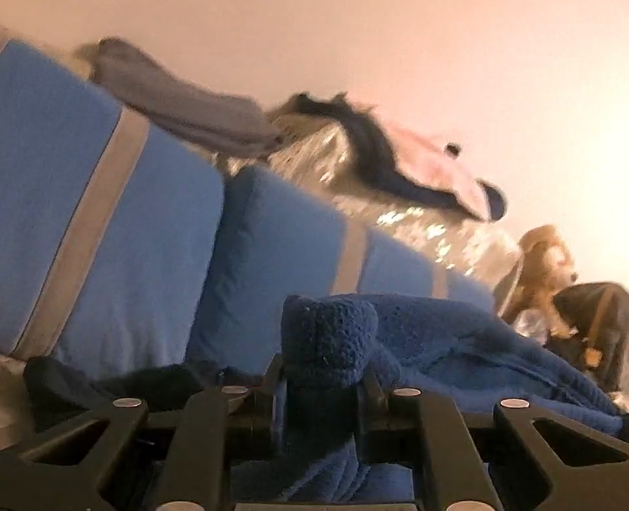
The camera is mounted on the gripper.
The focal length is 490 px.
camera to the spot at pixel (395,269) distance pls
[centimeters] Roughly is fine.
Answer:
About 76 cm.
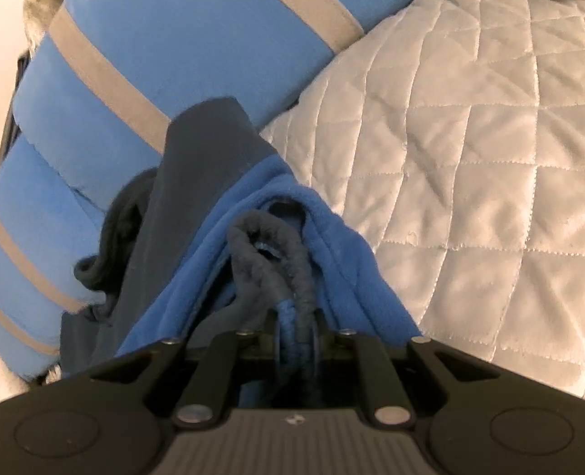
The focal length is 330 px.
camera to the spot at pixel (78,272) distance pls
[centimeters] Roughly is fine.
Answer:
About 38 cm.
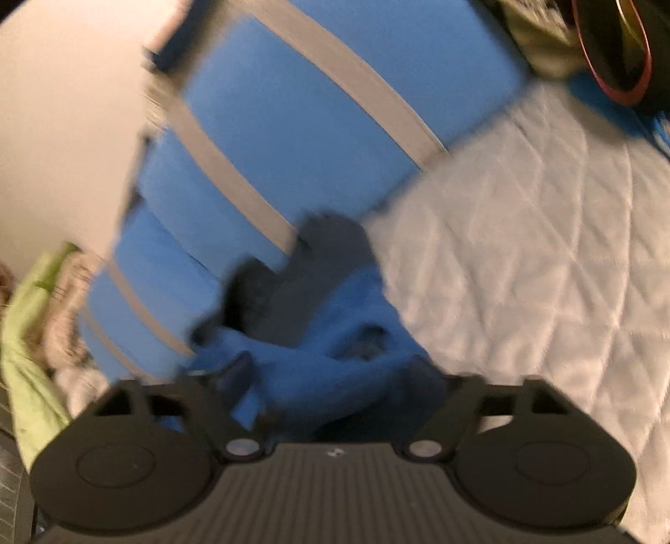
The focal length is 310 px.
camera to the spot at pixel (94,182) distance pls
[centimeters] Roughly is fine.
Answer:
About 82 cm.
